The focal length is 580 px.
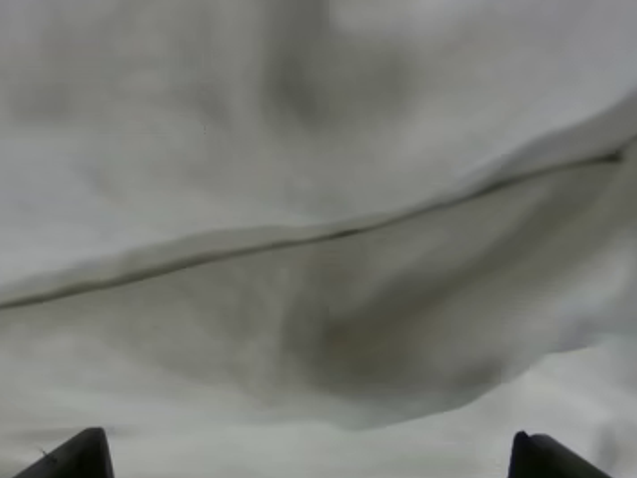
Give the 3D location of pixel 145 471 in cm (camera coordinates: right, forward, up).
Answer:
(-6.9, 23.0, -9.3)

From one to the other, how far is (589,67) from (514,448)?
2.47 inches

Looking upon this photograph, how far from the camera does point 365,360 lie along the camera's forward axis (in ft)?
0.475

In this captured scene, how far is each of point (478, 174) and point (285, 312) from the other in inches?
2.48

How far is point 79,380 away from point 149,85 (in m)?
0.121

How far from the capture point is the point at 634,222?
10.1 cm

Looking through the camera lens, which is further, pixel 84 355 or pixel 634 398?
pixel 84 355

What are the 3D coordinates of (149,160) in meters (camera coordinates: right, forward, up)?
(-0.039, 0.135, 0.018)

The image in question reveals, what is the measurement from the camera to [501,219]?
0.369 feet

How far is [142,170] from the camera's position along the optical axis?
13.8 cm

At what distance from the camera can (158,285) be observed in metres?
0.160

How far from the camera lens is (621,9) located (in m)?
0.086

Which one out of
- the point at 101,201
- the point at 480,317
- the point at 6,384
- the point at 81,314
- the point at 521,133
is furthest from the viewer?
the point at 6,384

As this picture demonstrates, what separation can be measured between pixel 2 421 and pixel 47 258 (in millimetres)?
118

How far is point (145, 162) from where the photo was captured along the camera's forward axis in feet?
0.445

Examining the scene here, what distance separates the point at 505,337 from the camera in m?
0.123

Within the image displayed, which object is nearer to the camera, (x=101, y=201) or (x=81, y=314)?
(x=101, y=201)

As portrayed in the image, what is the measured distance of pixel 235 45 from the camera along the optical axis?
11.1cm

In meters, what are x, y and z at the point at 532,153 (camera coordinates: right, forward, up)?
(0.038, 0.103, 0.015)

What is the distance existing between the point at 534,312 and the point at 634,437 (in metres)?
0.046

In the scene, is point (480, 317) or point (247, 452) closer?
point (480, 317)

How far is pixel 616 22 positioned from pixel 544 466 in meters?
0.067

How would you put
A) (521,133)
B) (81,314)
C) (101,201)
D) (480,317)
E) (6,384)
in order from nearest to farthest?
(521,133) → (480,317) → (101,201) → (81,314) → (6,384)
